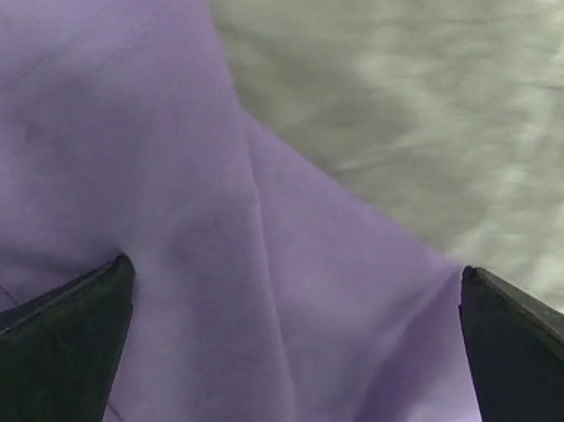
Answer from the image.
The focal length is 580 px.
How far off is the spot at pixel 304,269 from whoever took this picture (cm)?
approx. 17.1 cm
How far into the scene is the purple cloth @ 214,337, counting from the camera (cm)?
approx. 16.5 cm
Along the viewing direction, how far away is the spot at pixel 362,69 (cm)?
approx. 16.2 cm
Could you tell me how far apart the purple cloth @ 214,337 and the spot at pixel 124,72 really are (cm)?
approx. 7.6 cm
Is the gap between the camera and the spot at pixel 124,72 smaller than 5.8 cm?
no
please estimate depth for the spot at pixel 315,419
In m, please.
approx. 0.189 m
